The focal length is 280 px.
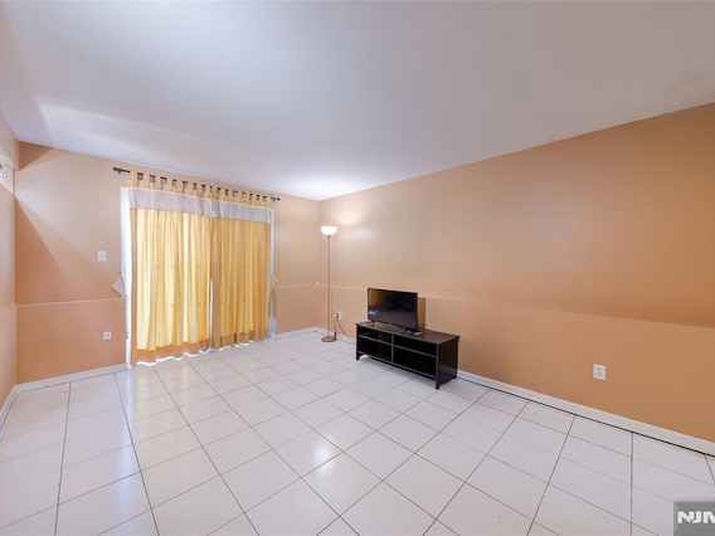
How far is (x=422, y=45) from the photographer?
1.55 m

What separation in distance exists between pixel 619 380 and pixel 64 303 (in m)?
5.39

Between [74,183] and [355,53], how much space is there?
11.2 ft

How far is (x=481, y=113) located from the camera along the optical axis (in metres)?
2.24

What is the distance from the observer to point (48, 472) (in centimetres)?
171

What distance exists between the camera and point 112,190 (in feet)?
10.6

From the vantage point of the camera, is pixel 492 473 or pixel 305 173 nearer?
pixel 492 473

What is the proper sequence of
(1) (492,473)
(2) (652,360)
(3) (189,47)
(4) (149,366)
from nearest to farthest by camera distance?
(3) (189,47), (1) (492,473), (2) (652,360), (4) (149,366)

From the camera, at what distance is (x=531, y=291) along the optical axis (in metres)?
2.87

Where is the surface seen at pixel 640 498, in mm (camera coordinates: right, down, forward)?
(1626, 1333, 1654)

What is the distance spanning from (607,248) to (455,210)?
1461 mm

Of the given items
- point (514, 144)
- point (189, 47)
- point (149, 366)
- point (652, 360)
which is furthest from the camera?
point (149, 366)

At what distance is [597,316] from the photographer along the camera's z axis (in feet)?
8.07

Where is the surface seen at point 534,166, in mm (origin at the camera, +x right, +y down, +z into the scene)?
(1759, -1010, 2837)

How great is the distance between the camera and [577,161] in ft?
8.56

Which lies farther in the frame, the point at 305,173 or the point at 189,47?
the point at 305,173

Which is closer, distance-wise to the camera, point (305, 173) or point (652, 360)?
point (652, 360)

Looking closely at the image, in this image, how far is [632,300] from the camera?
237 centimetres

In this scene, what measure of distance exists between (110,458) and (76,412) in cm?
97

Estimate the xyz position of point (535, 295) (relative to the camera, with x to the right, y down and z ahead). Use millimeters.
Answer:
(1781, 273, 2853)

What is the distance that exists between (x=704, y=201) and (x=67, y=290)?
19.1ft

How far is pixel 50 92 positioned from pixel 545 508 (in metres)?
4.12

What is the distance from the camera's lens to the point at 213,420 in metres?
2.32
